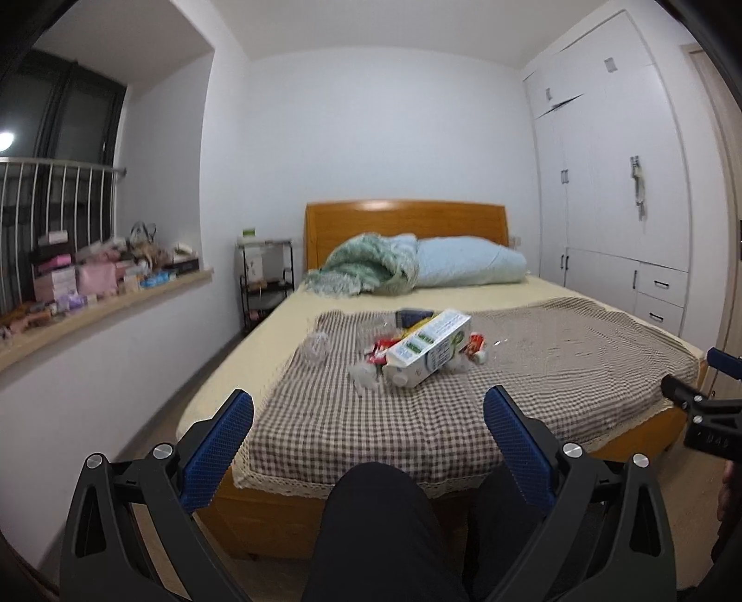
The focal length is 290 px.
The physical width of the white milk carton located at <423, 352> comes out to 0.09 m.
From the lens, the pale blue pillow located at <459, 260> is about 1.66 m away.
